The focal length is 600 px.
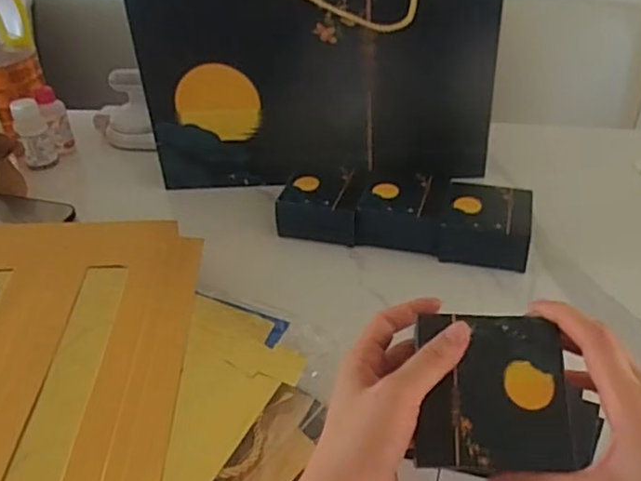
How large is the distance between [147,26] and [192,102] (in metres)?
0.09

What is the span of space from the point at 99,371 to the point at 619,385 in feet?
1.15

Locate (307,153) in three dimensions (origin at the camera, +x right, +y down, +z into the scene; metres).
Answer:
(-0.015, -0.100, 0.695)

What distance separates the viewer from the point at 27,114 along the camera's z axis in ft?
2.34

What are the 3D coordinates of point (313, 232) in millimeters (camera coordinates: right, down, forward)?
(-6, -9, 616)

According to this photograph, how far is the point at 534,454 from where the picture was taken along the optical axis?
324mm

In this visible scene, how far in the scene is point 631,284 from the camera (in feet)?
1.80

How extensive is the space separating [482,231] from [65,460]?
38.4cm

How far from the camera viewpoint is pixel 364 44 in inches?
24.78

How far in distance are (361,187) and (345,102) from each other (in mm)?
107

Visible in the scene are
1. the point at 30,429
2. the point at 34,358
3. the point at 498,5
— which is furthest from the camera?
the point at 498,5

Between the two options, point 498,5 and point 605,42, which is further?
point 605,42

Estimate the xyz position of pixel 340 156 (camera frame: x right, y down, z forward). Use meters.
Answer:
(0.024, -0.097, 0.692)

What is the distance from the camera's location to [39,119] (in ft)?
2.39

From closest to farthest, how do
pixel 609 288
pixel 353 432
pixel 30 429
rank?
pixel 353 432, pixel 30 429, pixel 609 288

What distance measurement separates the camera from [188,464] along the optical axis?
1.307 ft

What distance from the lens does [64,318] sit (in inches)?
19.58

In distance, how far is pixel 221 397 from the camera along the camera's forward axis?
0.43 m

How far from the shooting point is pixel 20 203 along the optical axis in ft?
2.24

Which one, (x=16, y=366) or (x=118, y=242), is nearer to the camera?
(x=16, y=366)

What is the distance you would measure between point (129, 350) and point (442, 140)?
41.0cm

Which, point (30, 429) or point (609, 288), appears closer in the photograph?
point (30, 429)
